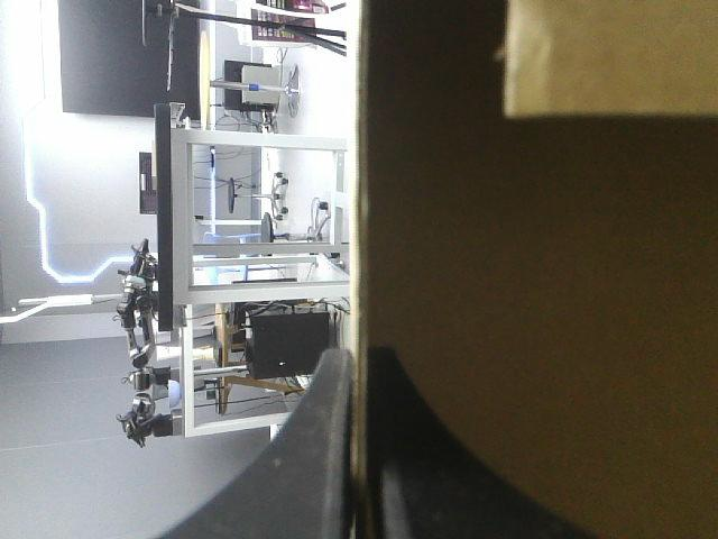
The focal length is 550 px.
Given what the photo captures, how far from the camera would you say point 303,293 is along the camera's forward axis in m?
2.066

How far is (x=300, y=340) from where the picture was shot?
2918mm

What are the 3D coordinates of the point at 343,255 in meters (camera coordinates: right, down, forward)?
(-0.062, 0.080, 3.194)

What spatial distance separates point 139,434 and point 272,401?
100.9 cm

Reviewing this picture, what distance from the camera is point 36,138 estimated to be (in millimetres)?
4336

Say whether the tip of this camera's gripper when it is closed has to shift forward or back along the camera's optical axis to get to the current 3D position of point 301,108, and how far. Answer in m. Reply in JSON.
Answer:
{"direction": "forward", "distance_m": 4.205}

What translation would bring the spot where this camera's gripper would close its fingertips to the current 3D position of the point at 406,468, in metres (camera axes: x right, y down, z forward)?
(0.005, -0.002, -0.047)

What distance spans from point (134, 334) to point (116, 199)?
2502 millimetres

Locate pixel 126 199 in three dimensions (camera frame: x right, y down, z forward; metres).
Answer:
(-1.895, -0.351, 4.632)

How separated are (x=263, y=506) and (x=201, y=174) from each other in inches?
208.05

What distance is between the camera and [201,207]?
16.526ft

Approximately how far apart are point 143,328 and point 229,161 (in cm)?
300.3

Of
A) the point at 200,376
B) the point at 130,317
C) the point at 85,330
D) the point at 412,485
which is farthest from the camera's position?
the point at 85,330

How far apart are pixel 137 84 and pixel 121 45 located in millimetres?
310

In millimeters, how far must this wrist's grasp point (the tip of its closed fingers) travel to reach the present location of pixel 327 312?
2842

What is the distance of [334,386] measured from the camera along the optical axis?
0.097m

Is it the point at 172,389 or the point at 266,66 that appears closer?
the point at 172,389

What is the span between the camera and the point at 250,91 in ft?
16.003

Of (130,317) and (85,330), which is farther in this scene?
(85,330)

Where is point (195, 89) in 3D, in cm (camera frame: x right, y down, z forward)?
(-131.2, -126.0, 460.9)

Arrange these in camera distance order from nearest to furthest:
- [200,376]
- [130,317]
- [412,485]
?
[412,485] → [130,317] → [200,376]

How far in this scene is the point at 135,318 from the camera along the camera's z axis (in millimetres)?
2435

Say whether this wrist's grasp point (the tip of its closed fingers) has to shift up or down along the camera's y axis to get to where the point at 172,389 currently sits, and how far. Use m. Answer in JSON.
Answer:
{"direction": "down", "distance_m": 0.692}

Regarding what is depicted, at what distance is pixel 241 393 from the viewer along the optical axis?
11.525 ft

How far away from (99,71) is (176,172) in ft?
10.307

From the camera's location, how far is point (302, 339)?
2920 millimetres

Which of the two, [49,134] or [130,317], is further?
[49,134]
